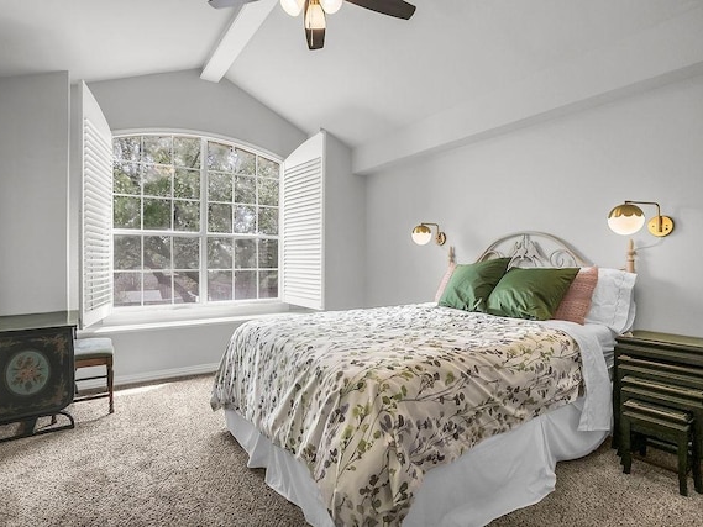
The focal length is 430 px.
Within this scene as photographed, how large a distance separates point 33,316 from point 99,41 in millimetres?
2104

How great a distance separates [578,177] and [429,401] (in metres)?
2.25

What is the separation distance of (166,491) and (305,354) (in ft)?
3.33

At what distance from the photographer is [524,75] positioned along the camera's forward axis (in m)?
3.15

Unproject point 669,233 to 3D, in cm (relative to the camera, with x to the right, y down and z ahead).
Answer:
(193, -18, 261)

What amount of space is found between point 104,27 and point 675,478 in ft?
14.8

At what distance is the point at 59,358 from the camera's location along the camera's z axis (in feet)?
9.27

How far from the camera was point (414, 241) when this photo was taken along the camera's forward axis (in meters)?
4.27

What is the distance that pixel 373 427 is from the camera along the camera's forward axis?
59.4 inches

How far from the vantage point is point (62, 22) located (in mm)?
2851

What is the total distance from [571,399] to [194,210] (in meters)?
3.97

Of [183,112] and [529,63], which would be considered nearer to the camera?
[529,63]

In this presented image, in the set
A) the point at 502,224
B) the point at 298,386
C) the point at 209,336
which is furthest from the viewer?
the point at 209,336

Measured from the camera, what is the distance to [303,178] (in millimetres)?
4789

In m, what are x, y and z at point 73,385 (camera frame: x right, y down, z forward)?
(-1.83, 0.80, 2.86)

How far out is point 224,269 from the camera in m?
4.88

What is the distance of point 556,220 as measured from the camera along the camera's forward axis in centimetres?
323

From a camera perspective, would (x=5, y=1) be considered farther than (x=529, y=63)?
No

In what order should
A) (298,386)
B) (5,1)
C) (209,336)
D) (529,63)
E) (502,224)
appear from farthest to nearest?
(209,336) > (502,224) > (529,63) > (5,1) > (298,386)

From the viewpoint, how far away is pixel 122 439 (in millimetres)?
2785

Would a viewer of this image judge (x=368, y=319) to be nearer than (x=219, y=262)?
Yes

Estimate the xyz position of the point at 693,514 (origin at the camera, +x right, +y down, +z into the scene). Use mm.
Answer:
(1528, 1120, 1909)

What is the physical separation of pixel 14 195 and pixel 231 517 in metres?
2.88
